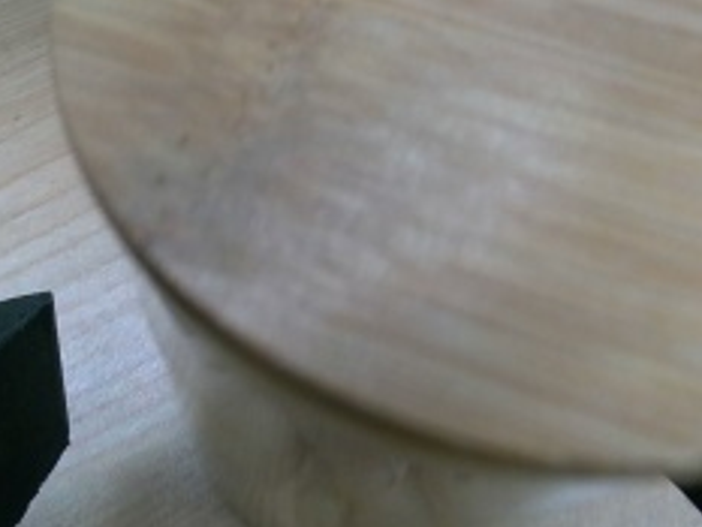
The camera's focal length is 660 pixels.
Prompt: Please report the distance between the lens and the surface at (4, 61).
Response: 153 millimeters

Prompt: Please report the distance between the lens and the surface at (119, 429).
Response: 116 millimeters

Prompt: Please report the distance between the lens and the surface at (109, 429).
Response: 115 millimeters

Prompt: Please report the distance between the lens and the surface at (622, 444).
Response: 39 millimeters

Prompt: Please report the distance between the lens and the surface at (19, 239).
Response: 131 millimeters

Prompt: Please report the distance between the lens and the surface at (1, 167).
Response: 139 millimeters

